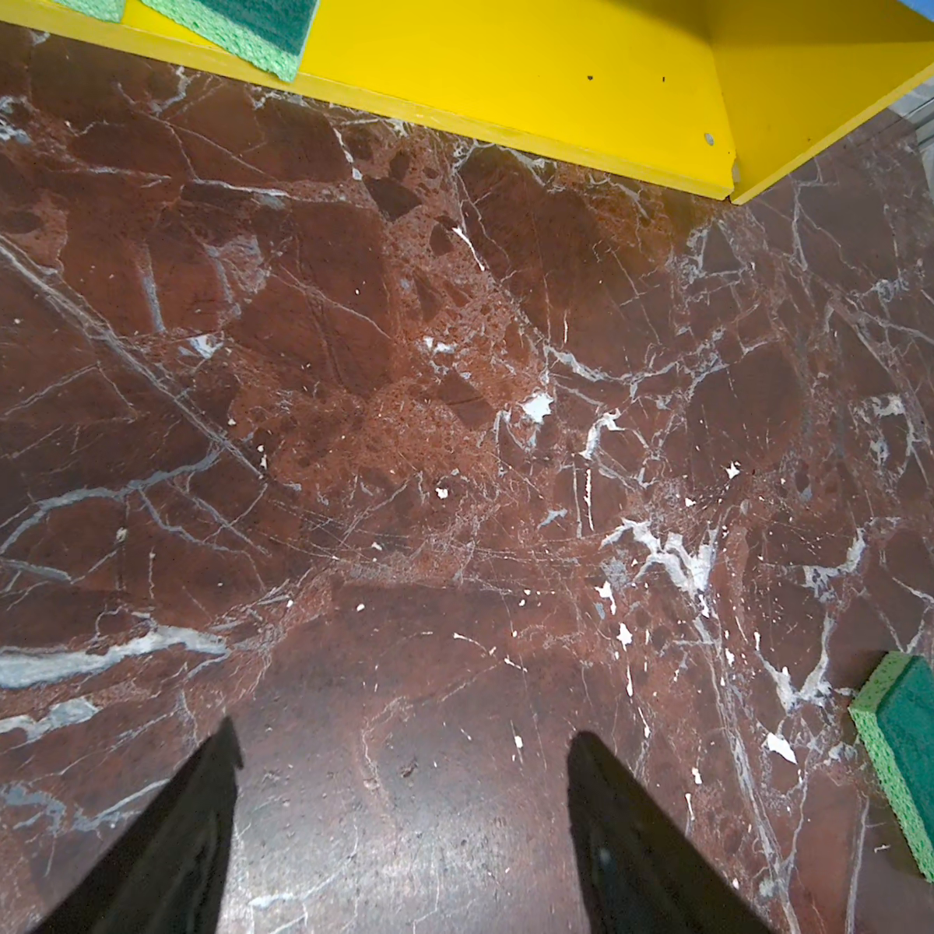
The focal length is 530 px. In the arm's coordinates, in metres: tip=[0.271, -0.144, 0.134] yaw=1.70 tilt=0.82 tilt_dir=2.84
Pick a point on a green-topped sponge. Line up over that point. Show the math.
Green-topped sponge: at (911, 731)
Spot straight below the gripper: (264, 685)
Offset right in the image ≈ 0.406 m
Offset up in the image ≈ -0.046 m
Image right, in the arm's axes = (cos(yaw), sin(yaw)) = (cos(1.70), sin(1.70)) = (-0.129, 0.992)
Image up, in the arm's axes = (-sin(yaw), cos(yaw)) = (-0.992, -0.129)
Move = offset right × image right + offset up × image up = 0.406 × (-0.129, 0.992) + (-0.046) × (-0.992, -0.129) = (-0.007, 0.409) m
Goal = tip + move = (0.271, -0.144) + (-0.007, 0.409) = (0.264, 0.265) m
Length of the move = √((-0.007)² + 0.409²) = 0.409 m
Lined up to begin with (within 0.02 m)? 0.409 ≥ 0.02, so no
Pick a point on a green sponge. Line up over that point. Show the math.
Green sponge: at (261, 30)
Spot straight below the gripper: (264, 685)
Offset right in the image ≈ -0.024 m
Offset up in the image ≈ 0.257 m
Image right, in the arm's axes = (cos(yaw), sin(yaw)) = (cos(1.70), sin(1.70)) = (-0.129, 0.992)
Image up, in the arm's axes = (-sin(yaw), cos(yaw)) = (-0.992, -0.129)
Move = offset right × image right + offset up × image up = -0.024 × (-0.129, 0.992) + 0.257 × (-0.992, -0.129) = (-0.252, -0.057) m
Goal = tip + move = (0.271, -0.144) + (-0.252, -0.057) = (0.019, -0.201) m
Length of the move = √((-0.252)² + (-0.057)²) = 0.258 m
Lined up to begin with (within 0.02 m)? 0.258 ≥ 0.02, so no
